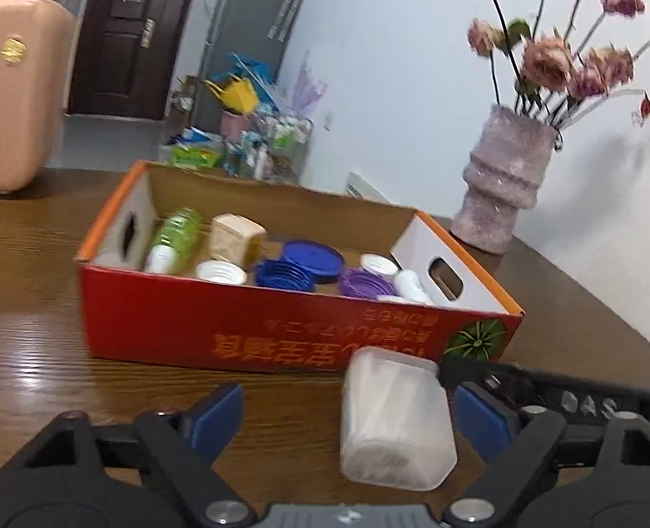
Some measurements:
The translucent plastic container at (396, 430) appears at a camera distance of 21 centimeters.
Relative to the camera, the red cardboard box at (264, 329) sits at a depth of 26 centimeters.
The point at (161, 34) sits 377 centimeters from the camera.
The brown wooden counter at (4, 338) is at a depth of 23 centimeters.
